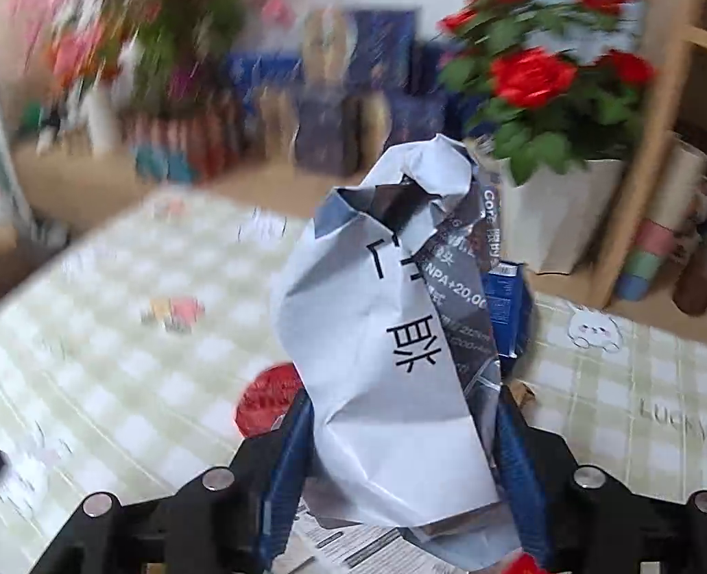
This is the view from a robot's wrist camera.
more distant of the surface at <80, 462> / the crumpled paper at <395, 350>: surface at <80, 462>
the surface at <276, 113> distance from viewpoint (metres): 0.781
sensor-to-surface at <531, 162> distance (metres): 0.387
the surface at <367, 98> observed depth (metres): 0.714
